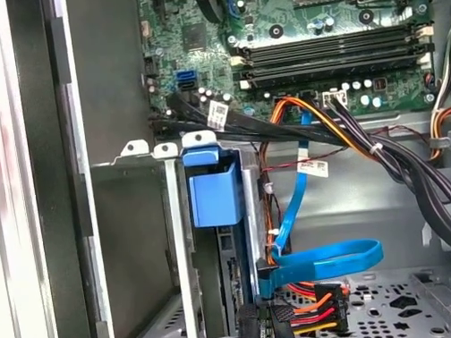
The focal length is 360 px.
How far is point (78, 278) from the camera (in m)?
0.174
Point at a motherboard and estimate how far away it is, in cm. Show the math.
Pixel: (240, 37)
Endpoints: (142, 42), (431, 42)
Span in pixels = 431 − 142 = 289 px
Actual span ≈ 24.4 cm
Distance from the camera = focal length × actual span ÷ span in pixels = 360 × 24.4 ÷ 289 = 30.4 cm
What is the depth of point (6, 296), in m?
0.382
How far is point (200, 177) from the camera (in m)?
0.178
